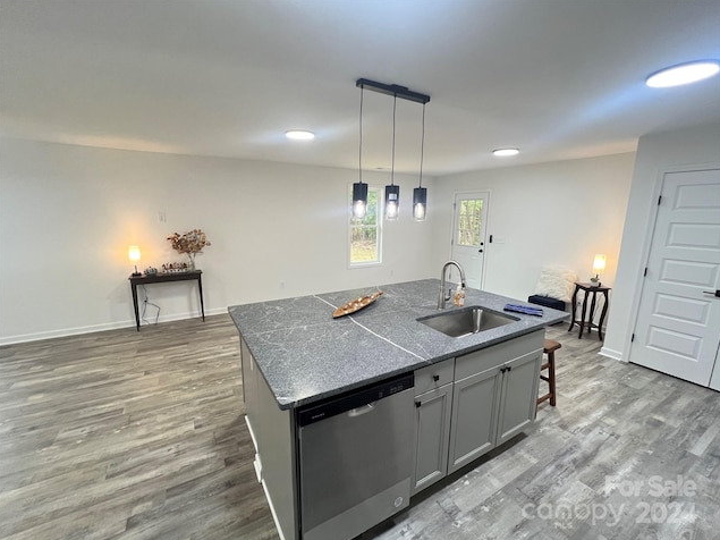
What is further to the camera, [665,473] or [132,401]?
[132,401]

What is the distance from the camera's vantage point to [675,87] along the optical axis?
182cm

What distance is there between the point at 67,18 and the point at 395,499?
261 cm

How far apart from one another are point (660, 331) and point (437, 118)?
309cm

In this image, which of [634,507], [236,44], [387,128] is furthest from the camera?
[387,128]

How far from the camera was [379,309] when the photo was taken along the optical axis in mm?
2303

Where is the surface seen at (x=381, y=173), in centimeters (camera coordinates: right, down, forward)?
(41, -182, 576)

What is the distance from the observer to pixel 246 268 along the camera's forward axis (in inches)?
189

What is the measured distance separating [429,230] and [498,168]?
191 centimetres

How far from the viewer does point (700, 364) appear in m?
2.86

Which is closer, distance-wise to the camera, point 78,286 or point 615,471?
point 615,471

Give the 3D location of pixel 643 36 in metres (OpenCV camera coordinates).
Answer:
(1.21, -0.99, 1.30)

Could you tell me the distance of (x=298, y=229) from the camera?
514 cm

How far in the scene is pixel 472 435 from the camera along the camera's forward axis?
1.86m

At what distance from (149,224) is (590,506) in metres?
5.12

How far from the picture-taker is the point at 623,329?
3353 millimetres

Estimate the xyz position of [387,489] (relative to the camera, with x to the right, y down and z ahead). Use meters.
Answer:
(0.13, 1.08, 1.50)

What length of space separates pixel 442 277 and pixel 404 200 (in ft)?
13.3

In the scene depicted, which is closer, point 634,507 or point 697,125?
point 634,507

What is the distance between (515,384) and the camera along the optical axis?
2.01m

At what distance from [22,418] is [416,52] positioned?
3693 mm

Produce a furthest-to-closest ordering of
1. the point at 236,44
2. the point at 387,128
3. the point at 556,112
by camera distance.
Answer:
the point at 387,128 → the point at 556,112 → the point at 236,44

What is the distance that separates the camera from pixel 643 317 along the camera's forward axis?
10.5 feet
